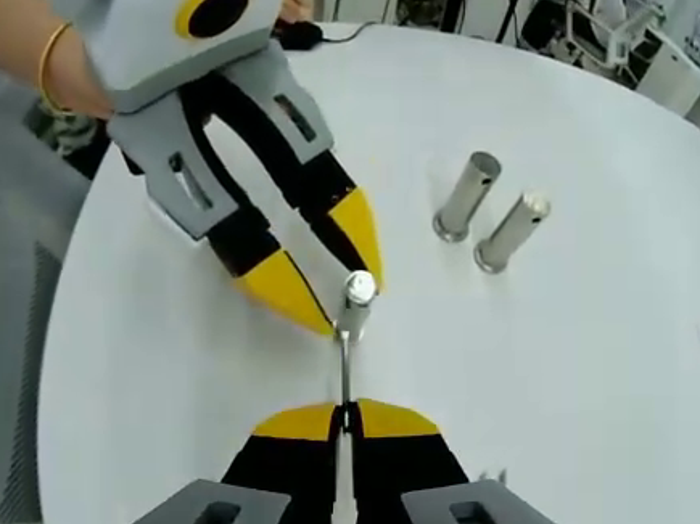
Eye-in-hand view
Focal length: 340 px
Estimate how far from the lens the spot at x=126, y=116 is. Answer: About 4.0 inches.
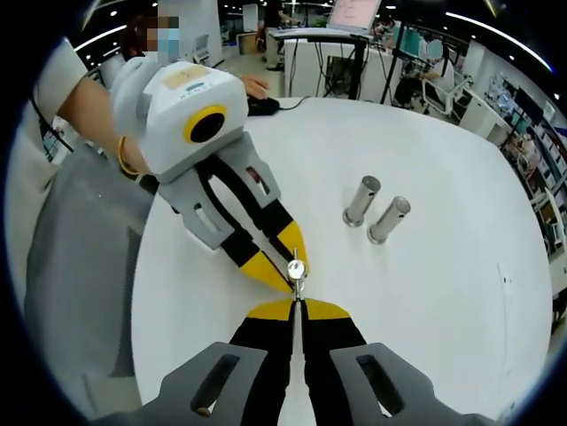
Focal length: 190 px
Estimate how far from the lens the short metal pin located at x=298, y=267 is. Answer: About 5.1 inches.
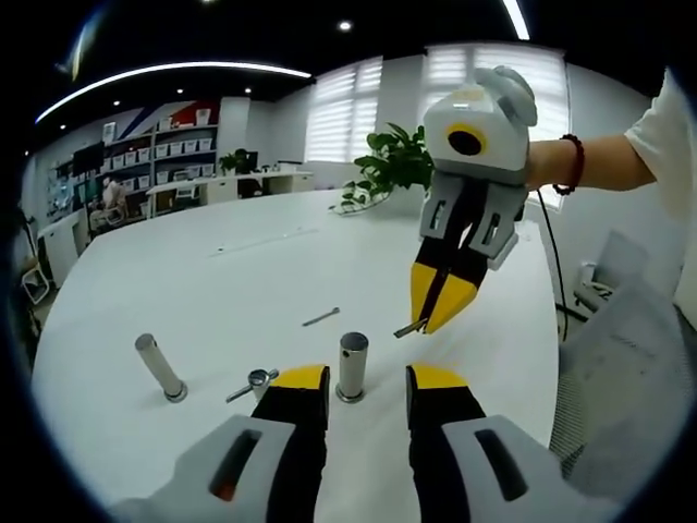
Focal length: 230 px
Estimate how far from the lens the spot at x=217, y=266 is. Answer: About 13.7 inches.
